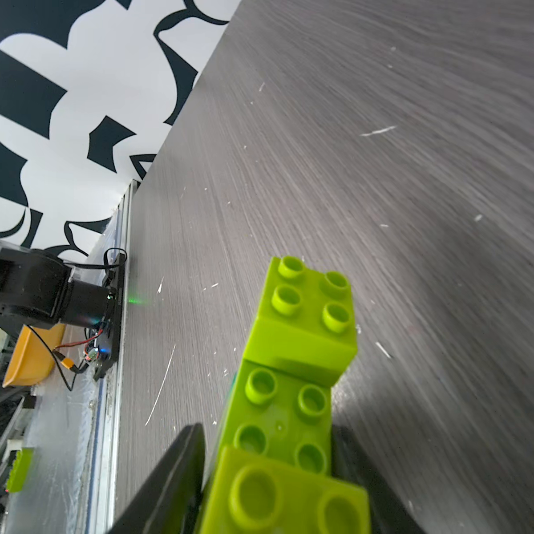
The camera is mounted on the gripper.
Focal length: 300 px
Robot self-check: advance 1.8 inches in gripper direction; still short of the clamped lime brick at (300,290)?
No.
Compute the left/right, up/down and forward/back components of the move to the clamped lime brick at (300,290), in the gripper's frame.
0.008 meters to the right / 0.040 meters up / 0.019 meters forward.
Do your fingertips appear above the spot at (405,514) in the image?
Yes.
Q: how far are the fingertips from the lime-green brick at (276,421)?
0.017 meters.
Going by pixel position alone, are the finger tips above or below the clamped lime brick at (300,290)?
Below.
